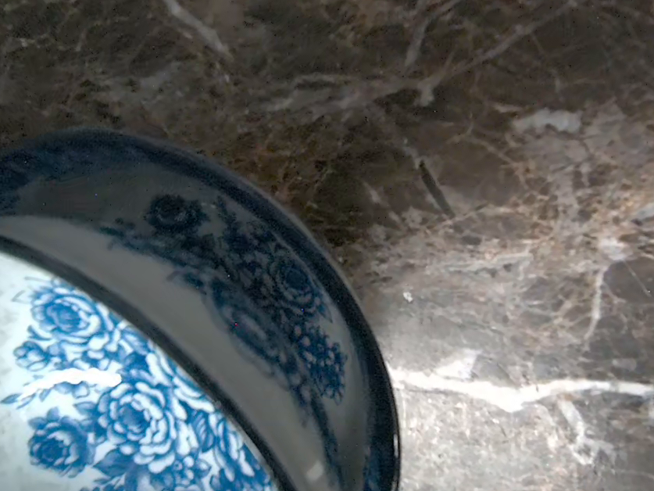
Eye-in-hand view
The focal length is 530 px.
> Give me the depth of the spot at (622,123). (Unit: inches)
~5.0 in
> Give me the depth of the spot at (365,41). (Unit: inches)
~5.3 in
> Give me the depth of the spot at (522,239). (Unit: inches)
~5.6 in
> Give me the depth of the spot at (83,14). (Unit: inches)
~6.0 in
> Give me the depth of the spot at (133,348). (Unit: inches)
~5.4 in
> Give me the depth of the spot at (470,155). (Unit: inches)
~5.4 in
